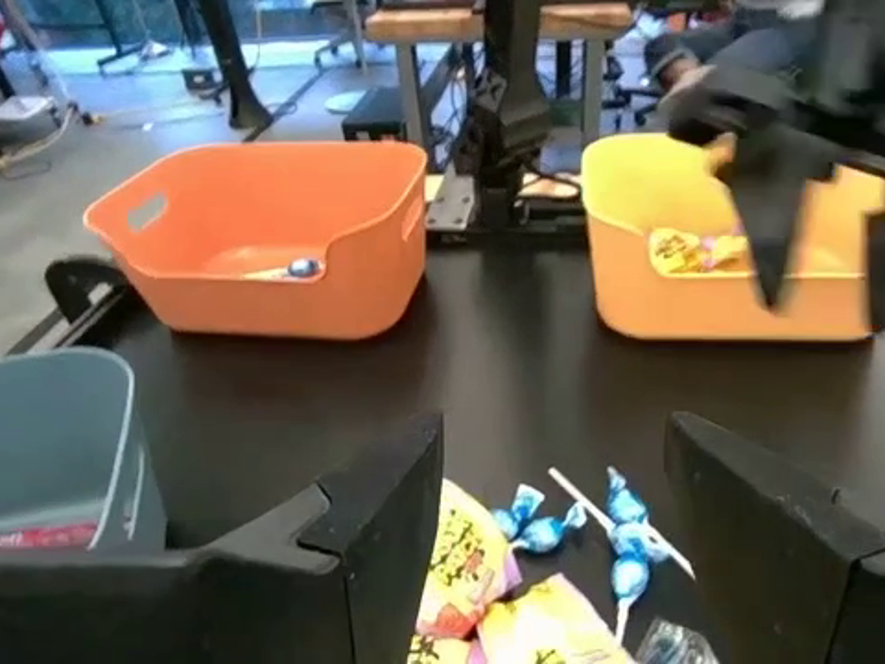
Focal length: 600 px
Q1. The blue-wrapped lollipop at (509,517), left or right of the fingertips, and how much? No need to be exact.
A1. 6 millimeters left

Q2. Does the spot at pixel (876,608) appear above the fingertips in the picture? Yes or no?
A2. No

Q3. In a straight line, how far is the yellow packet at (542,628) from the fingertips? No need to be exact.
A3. 232 millimeters

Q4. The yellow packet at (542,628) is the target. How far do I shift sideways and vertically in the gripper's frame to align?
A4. 10 millimeters right / 186 millimeters down

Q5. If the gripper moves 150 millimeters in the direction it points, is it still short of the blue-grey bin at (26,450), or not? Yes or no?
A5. Yes

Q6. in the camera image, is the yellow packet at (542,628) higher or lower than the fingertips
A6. Lower

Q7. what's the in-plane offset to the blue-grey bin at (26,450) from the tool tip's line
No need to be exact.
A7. 309 millimeters left / 138 millimeters down

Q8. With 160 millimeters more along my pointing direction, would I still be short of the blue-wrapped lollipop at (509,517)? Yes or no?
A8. Yes

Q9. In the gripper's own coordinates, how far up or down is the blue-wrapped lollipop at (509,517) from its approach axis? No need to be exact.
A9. 175 millimeters down

